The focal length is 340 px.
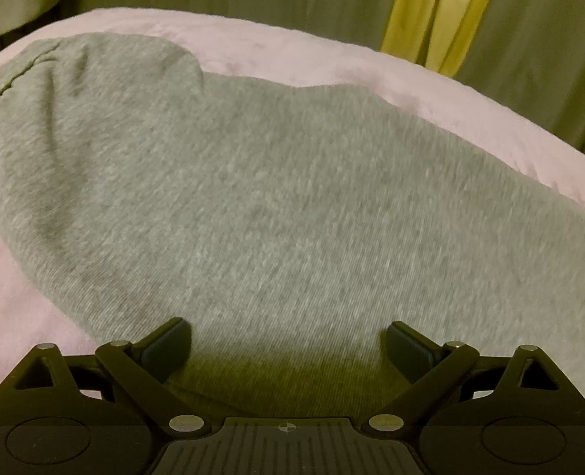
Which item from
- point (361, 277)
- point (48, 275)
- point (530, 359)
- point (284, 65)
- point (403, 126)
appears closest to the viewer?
point (530, 359)

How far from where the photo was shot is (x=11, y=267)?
16.8 centimetres

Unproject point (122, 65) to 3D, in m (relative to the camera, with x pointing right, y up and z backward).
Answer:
(-0.135, 0.140, -0.225)

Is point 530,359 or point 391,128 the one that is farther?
point 391,128

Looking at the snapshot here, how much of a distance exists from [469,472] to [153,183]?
8.49 inches

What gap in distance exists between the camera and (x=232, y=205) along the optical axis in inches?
7.93

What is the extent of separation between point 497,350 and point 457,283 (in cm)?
4.9

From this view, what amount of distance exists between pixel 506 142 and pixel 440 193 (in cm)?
20.0

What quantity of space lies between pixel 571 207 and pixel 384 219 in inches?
6.33

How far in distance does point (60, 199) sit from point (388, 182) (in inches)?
7.96

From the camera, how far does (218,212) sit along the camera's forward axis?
0.649 feet

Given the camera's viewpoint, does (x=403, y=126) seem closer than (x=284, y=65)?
Yes

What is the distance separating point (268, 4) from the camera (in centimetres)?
89.4

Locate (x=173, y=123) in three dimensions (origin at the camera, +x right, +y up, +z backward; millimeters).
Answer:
(-86, 84, -228)

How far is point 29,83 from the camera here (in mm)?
178

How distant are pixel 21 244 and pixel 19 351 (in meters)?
0.064

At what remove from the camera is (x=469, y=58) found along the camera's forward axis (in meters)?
0.854

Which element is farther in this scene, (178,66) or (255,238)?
(178,66)

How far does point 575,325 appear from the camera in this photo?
0.182 metres

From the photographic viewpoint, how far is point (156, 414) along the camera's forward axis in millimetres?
62

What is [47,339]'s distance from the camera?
151 millimetres

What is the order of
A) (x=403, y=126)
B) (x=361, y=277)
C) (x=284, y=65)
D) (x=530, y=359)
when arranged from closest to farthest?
1. (x=530, y=359)
2. (x=361, y=277)
3. (x=403, y=126)
4. (x=284, y=65)

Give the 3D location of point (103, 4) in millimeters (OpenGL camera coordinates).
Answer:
(-716, 908, -935)
